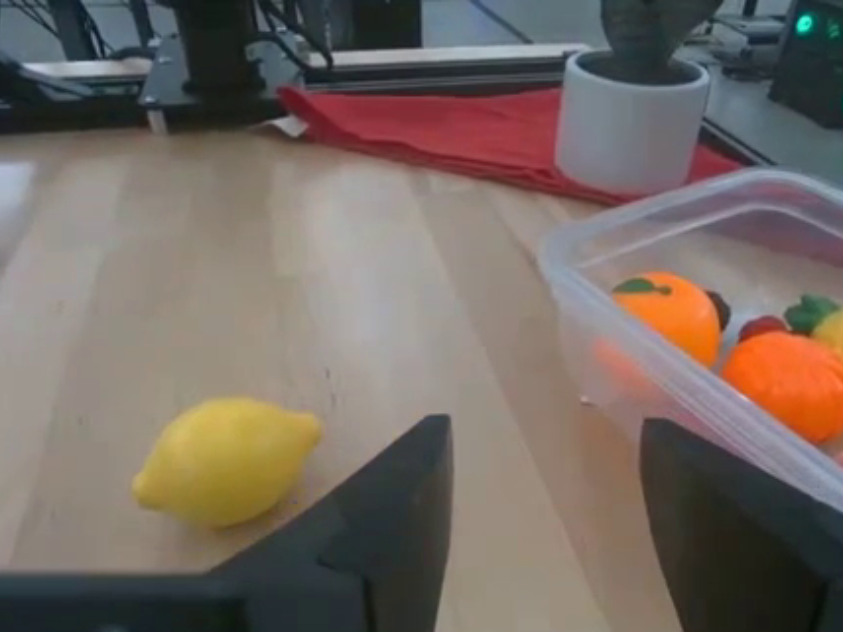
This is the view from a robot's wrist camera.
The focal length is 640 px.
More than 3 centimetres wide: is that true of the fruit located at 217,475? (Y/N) Y.
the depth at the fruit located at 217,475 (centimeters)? 20.9
